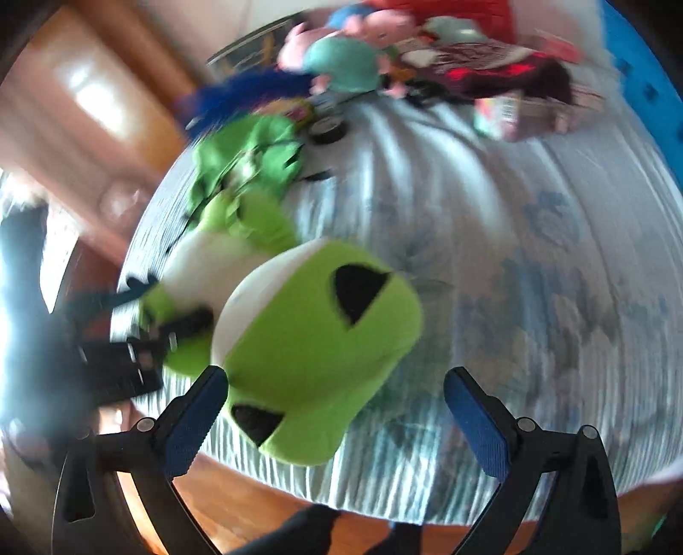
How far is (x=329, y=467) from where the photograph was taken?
0.548 feet

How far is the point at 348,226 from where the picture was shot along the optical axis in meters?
0.263

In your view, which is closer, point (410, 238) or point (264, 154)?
point (410, 238)

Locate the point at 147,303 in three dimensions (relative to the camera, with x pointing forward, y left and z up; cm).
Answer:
(14.2, 12.7, -0.9)

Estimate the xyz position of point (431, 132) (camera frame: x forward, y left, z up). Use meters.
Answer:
(0.274, -0.117, 0.199)

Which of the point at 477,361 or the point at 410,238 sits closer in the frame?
the point at 477,361

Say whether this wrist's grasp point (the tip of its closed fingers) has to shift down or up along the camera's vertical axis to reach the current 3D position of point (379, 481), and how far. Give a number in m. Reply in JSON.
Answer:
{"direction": "down", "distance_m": 0.099}

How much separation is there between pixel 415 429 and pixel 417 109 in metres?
0.390

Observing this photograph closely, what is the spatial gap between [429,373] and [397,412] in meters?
0.035

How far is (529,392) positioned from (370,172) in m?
0.271

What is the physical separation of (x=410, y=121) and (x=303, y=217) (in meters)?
0.201

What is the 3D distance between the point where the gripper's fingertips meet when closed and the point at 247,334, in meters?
0.049

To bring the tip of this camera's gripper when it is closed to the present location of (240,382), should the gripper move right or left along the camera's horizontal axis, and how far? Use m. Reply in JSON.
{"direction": "left", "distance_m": 0.045}

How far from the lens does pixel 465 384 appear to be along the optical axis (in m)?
0.090

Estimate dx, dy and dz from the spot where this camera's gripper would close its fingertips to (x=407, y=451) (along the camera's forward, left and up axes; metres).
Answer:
(0.024, -0.047, -0.074)

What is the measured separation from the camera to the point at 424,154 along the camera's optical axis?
0.265 m

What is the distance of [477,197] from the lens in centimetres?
22.1

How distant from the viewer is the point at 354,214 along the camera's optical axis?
267 millimetres

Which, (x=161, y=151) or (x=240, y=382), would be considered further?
(x=161, y=151)

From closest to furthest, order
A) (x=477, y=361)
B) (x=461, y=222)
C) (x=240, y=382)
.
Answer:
(x=240, y=382)
(x=477, y=361)
(x=461, y=222)

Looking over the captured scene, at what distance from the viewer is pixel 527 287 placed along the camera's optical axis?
0.556 feet

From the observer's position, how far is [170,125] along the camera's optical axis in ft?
2.053

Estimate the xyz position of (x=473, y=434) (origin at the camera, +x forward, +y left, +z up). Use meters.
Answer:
(0.077, -0.049, -0.053)

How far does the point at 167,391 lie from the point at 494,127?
20.15 inches

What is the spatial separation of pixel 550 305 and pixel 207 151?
19.13 inches

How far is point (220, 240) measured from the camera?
17.1cm

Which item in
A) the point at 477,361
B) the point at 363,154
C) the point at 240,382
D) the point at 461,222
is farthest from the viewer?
the point at 363,154
